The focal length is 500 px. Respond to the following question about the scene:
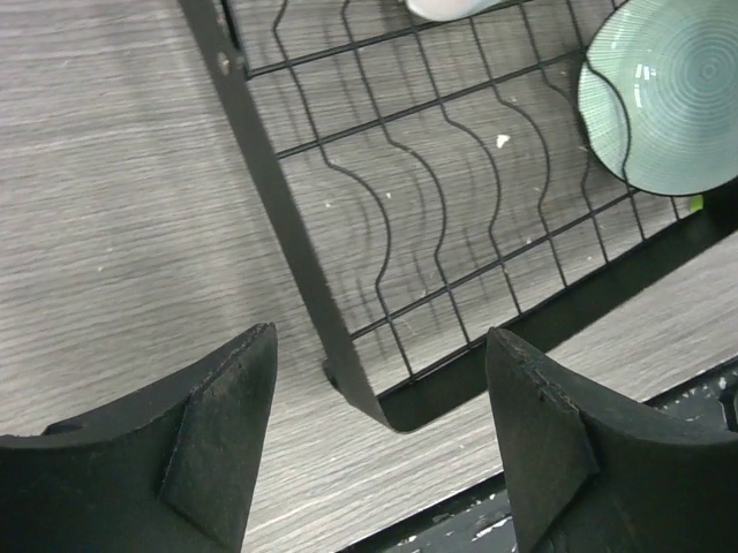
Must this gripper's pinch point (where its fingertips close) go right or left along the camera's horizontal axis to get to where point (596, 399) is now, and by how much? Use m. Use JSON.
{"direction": "right", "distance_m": 0.037}

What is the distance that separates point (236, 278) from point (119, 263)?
0.166 feet

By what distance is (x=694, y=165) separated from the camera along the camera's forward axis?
0.276 meters

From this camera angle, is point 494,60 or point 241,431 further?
point 494,60

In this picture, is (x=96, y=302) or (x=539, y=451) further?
(x=96, y=302)

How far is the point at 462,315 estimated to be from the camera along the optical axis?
28.4 centimetres

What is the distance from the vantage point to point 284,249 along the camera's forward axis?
244 millimetres

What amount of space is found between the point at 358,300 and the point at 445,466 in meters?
0.108

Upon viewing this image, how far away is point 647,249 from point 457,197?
14.5 centimetres

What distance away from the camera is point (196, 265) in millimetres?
235

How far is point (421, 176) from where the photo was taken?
0.905 feet

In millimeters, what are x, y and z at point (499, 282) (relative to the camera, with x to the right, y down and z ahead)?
(78, 4, 293)

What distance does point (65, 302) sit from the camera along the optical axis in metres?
0.216

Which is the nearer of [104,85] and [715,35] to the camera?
[104,85]

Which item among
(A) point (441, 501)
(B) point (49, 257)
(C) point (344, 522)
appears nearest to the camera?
(B) point (49, 257)

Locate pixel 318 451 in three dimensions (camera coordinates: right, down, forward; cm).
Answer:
(-2.5, 8.9, 25.3)

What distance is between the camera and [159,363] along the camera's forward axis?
0.228m

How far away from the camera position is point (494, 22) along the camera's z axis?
0.966 ft

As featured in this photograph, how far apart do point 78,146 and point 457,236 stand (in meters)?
0.190

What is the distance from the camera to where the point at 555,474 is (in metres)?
0.086

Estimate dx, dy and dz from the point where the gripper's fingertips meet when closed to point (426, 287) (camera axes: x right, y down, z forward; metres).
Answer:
(0.029, -0.013, 0.127)

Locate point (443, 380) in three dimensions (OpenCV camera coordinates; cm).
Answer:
(4.0, 5.6, 26.6)

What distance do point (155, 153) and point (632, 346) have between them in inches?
12.29

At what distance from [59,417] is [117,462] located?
185mm

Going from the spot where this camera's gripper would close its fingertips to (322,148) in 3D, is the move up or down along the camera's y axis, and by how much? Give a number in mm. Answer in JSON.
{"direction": "up", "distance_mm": 84}

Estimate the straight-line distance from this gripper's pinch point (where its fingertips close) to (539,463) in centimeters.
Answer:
6.4

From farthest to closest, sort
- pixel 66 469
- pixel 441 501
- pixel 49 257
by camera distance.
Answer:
pixel 441 501
pixel 49 257
pixel 66 469
